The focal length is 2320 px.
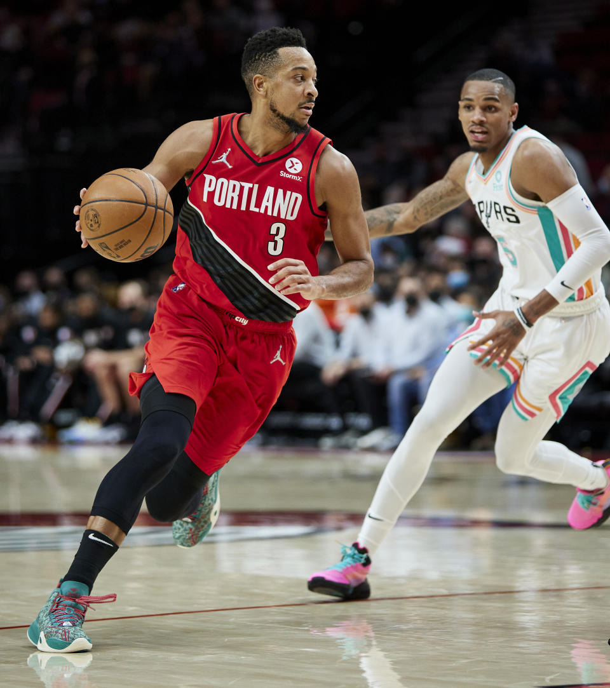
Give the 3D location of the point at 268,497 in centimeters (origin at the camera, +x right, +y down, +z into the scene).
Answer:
(-27, 113, 1703)

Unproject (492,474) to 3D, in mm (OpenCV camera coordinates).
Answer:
(1656, 1155, 20484)

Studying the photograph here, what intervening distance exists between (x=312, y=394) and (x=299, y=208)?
63.5ft

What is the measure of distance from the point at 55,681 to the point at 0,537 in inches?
254

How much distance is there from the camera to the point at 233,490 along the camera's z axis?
1816cm

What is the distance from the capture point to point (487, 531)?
13.3 meters

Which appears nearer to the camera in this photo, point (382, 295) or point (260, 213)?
point (260, 213)

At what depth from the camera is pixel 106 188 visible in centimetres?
829

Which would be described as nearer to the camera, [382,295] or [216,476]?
[216,476]

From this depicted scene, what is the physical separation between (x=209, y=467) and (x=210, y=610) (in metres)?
0.59

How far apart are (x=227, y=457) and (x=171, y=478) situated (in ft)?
0.91

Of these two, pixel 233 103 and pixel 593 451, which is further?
pixel 233 103

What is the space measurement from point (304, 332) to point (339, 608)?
1866 centimetres

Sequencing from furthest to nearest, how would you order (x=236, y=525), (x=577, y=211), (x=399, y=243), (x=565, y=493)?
1. (x=399, y=243)
2. (x=565, y=493)
3. (x=236, y=525)
4. (x=577, y=211)

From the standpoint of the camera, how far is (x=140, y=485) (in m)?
7.58

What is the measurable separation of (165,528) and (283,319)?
489 centimetres

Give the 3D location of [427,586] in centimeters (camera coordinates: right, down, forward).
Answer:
(52, 102, 974)

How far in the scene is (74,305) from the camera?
33.2 metres

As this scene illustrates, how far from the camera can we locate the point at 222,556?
11.4 metres

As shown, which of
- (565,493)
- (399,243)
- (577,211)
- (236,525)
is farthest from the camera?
(399,243)

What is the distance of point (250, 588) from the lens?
9.58 metres

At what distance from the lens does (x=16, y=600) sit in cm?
890

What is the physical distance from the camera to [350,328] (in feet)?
90.6
